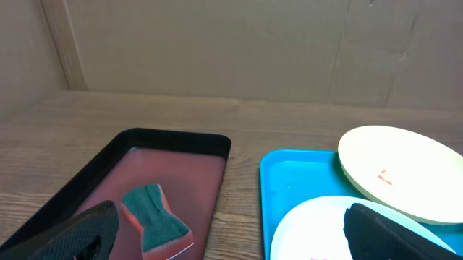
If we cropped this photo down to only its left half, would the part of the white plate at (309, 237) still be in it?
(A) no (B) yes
(A)
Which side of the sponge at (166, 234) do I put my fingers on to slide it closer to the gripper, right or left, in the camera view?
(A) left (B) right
(A)
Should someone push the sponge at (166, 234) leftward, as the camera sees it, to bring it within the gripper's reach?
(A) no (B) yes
(A)
